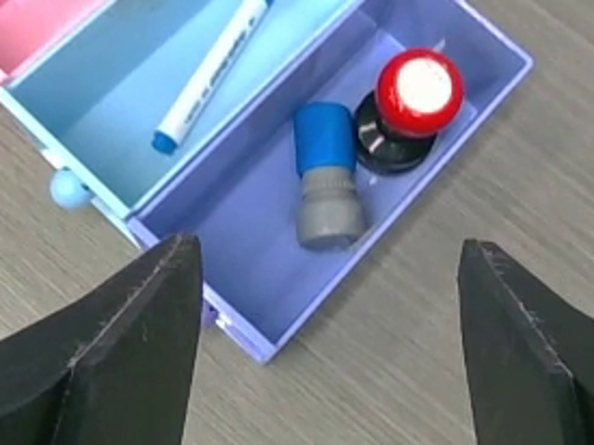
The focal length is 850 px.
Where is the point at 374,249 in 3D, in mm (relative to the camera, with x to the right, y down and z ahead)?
(37, 12, 403)

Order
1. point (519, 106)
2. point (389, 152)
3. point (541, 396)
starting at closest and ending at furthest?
point (541, 396) < point (389, 152) < point (519, 106)

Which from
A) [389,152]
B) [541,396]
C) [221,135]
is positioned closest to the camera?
[541,396]

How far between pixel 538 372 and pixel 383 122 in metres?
0.28

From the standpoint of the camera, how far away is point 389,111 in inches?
13.42

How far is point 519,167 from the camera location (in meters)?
0.41

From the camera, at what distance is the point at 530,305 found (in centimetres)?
10.7

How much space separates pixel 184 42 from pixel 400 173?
12.5 centimetres

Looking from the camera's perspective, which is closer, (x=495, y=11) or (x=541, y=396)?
(x=541, y=396)

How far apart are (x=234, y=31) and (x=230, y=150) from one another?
79 millimetres

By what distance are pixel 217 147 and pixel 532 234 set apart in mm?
166

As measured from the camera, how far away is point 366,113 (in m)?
0.39

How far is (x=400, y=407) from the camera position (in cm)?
38.6

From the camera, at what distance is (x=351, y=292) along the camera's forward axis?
39.7 centimetres

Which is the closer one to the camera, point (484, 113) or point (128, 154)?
point (484, 113)

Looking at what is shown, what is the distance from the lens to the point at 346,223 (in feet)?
1.21

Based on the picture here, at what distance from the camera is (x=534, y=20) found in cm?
43.5

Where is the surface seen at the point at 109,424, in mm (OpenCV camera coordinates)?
(-20, 22, 94)

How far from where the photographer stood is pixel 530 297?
0.11 metres

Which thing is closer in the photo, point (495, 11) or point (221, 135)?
point (221, 135)

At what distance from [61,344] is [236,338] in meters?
0.27

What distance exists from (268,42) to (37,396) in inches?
14.12

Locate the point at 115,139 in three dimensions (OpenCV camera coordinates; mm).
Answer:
(-86, -40, 406)
